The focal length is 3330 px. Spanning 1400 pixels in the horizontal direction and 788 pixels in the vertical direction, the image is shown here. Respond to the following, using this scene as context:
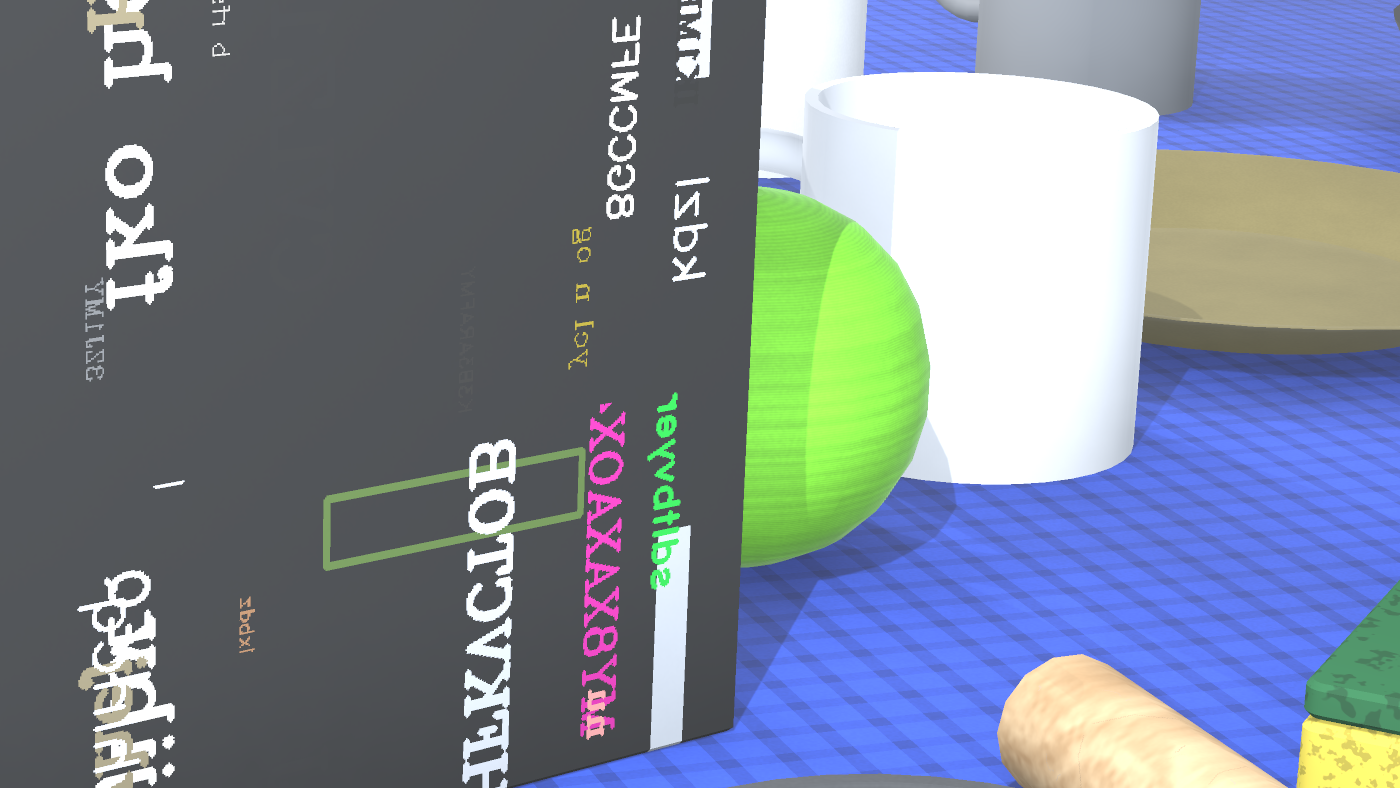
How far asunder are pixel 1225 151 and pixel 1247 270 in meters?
0.187

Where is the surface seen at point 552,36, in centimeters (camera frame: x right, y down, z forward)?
(-2.3, -5.6, 52.3)

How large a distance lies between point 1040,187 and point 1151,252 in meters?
0.228

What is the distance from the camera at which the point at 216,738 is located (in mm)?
514

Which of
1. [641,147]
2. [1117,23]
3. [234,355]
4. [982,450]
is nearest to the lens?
[234,355]

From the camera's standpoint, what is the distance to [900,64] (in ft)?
4.040

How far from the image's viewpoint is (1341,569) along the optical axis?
685 millimetres

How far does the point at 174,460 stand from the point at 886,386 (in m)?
0.185

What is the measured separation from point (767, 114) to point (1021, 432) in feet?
1.028

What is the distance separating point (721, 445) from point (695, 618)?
3.1cm

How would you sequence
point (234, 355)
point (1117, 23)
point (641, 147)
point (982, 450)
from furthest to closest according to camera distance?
point (1117, 23)
point (982, 450)
point (641, 147)
point (234, 355)

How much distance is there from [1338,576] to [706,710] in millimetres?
165

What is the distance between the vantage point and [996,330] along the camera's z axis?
722 mm

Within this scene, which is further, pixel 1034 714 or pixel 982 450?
pixel 982 450

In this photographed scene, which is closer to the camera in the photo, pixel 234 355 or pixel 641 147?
pixel 234 355

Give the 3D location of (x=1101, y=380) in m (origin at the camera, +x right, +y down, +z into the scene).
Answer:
(0.089, -0.003, 0.737)

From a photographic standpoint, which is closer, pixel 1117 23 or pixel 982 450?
pixel 982 450

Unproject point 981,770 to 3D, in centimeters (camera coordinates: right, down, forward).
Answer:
(4.8, 6.5, 57.2)

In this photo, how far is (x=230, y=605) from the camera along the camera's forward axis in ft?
1.673

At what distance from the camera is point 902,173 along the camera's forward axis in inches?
28.24

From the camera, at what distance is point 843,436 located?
2.091 feet

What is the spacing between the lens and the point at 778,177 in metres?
1.031

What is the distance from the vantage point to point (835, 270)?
2.104ft
